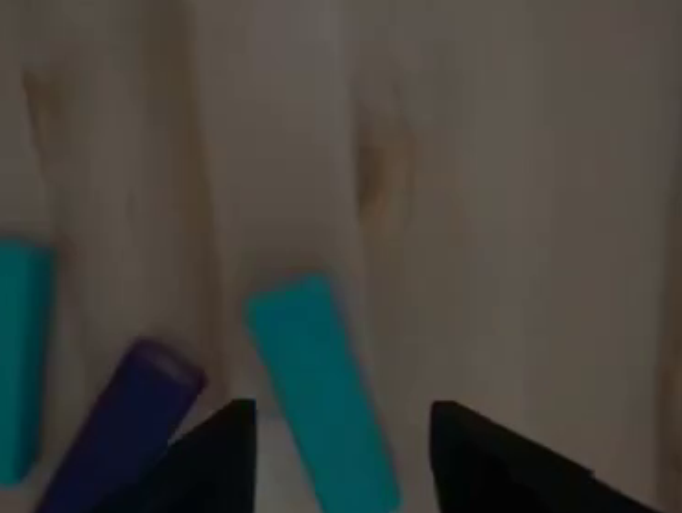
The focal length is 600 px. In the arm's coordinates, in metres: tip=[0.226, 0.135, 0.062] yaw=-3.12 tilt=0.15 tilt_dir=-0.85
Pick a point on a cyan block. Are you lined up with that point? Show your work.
Cyan block: pixel (323, 397)
Where the gripper would land: (349, 329)
Gap right in the picture ≈ -0.007 m
Gap up in the picture ≈ -0.020 m
Picture right, in the arm's axes = (cos(yaw), sin(yaw)) = (cos(-3.12), sin(-3.12)) = (-1.000, -0.022)
Picture up, in the arm's axes = (-sin(yaw), cos(yaw)) = (0.022, -1.000)
Move = gap right * picture right + gap up * picture up = -0.007 * (-1.000, -0.022) + (-0.020) * (0.022, -1.000) = (0.007, 0.020) m
Target = tip + move = (0.226, 0.135) + (0.007, 0.020) = (0.233, 0.155) m
Length of the move = sqrt(0.007^2 + 0.020^2) = 0.021 m
Lined up (within 0.02 m)? 0.021 >= 0.02, so no
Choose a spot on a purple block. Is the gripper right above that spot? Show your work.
Purple block: pixel (118, 436)
Where the gripper would land: (349, 329)
Gap right in the picture ≈ -0.068 m
Gap up in the picture ≈ -0.035 m
Picture right, in the arm's axes = (cos(yaw), sin(yaw)) = (cos(-3.12), sin(-3.12)) = (-1.000, -0.022)
Picture up, in the arm's axes = (-sin(yaw), cos(yaw)) = (0.022, -1.000)
Move = gap right * picture right + gap up * picture up = -0.068 * (-1.000, -0.022) + (-0.035) * (0.022, -1.000) = (0.067, 0.036) m
Target = tip + move = (0.226, 0.135) + (0.067, 0.036) = (0.293, 0.171) m
Length of the move = sqrt(0.067^2 + 0.036^2) = 0.076 m
Lined up (within 0.02 m)? 0.076 >= 0.02, so no
